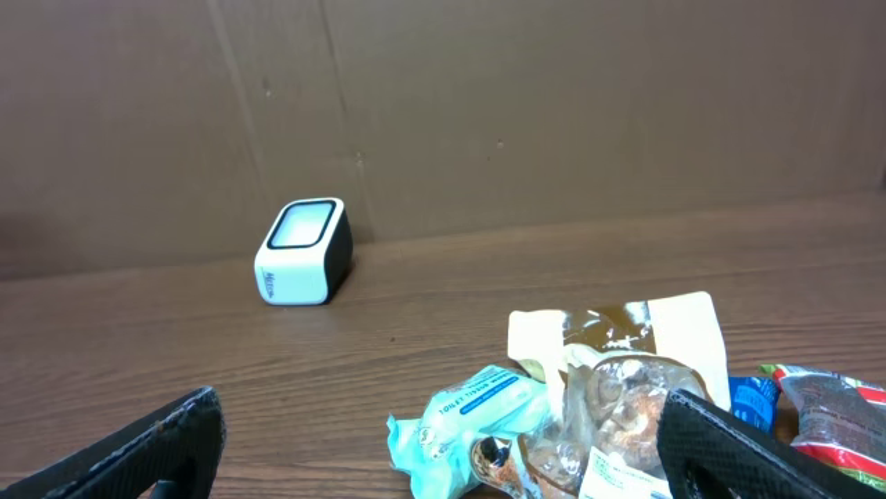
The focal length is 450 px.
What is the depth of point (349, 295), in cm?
52.6
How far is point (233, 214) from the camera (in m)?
0.67
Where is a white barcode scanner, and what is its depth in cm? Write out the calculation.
Location: (302, 257)
Edges: (258, 251), (352, 251)
Size in the image = 352 - 258 = 94 px
True size ~ 11.3 cm
Depth = focal length * true size / size in the image = 450 * 11.3 / 94 = 54.1 cm
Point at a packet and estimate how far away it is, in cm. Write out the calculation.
Location: (493, 406)
Edges: (397, 469), (543, 395)
Size in the image = sqrt((543 - 397)**2 + (469 - 395)**2) = 164 px
True size ~ 10.4 cm
Depth = focal length * true size / size in the image = 450 * 10.4 / 164 = 28.5 cm
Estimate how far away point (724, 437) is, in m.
0.07
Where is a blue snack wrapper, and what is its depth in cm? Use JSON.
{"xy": [755, 392], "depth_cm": 26.7}
